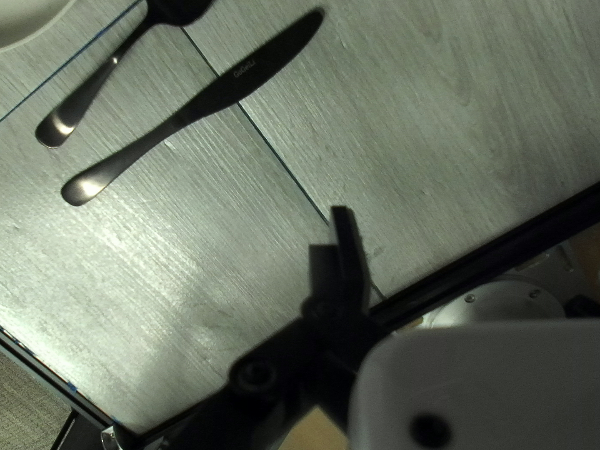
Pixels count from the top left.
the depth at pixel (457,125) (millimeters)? Roughly 339 millimeters from the viewpoint.
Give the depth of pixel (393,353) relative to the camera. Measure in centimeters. Maybe 7.9 centimeters.
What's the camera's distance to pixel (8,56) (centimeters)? Maybe 31.0 centimeters.
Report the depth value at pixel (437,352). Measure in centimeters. I'd say 7.8 centimeters.
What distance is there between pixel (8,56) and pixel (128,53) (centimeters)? My estimate is 8.5 centimeters.
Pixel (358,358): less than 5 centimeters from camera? No.
